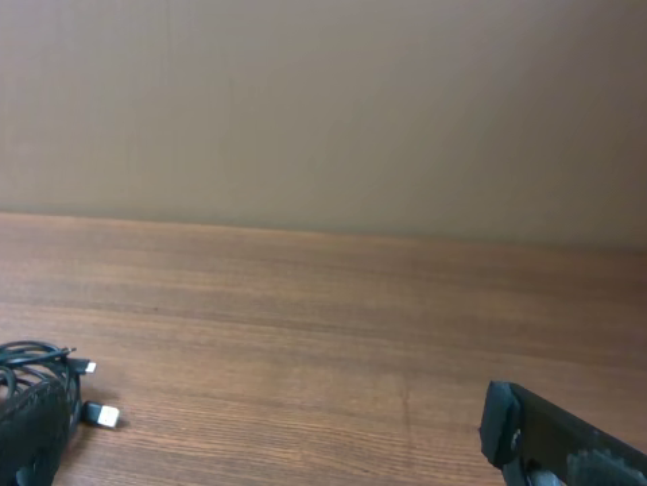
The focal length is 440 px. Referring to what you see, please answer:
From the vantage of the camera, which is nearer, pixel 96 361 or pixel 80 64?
pixel 96 361

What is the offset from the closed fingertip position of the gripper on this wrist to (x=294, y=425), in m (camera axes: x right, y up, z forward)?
(-0.013, -0.099, 0.225)

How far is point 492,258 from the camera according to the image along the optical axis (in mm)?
591

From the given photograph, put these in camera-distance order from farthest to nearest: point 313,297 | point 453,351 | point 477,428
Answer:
point 313,297
point 453,351
point 477,428

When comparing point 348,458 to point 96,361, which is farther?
point 96,361

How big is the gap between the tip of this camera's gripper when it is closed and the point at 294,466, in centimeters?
22.5

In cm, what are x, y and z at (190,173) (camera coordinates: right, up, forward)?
(-19.1, 10.0, 61.2)

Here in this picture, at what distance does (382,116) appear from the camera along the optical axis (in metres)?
0.573

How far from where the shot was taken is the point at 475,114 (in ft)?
1.865

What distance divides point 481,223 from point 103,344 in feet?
1.654

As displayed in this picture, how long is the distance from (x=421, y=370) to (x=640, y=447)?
15.5cm

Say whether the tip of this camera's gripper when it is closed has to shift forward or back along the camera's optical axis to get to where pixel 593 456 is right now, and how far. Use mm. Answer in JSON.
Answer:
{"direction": "back", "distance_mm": 25}

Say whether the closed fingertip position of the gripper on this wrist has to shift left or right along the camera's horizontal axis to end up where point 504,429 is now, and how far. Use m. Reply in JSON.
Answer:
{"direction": "right", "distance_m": 0.046}

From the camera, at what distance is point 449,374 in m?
0.382

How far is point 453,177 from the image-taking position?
1.984ft

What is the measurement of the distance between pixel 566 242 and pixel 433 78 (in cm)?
29.9

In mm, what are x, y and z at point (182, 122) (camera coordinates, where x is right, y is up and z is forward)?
(-193, 164, 580)

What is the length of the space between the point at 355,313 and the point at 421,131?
0.878ft

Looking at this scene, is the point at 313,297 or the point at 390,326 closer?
the point at 390,326

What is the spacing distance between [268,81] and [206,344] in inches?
13.50

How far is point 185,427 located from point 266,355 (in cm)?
9.7

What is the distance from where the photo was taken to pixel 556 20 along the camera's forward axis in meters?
0.520

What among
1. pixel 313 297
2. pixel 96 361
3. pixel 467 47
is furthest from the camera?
pixel 467 47

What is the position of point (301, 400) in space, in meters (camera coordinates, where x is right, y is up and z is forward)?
(-0.018, -0.123, 0.342)

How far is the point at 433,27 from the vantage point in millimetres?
525

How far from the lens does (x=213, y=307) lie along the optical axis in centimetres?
44.7

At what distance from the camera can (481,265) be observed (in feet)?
1.868
